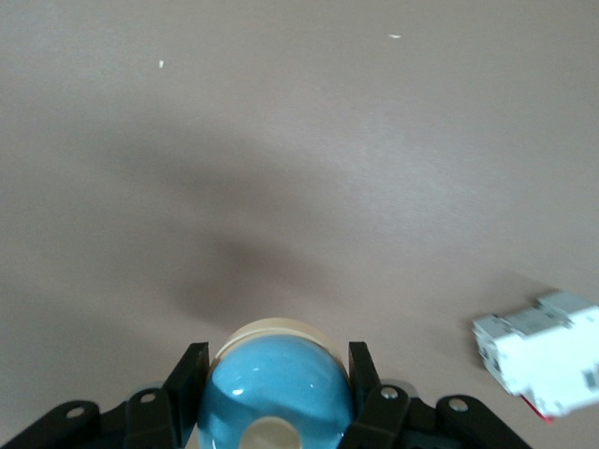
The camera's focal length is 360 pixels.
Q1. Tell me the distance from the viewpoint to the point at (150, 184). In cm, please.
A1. roughly 27.0 cm

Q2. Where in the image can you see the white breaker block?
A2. (543, 366)

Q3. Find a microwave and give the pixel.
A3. not found

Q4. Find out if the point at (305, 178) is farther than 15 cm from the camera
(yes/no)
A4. yes

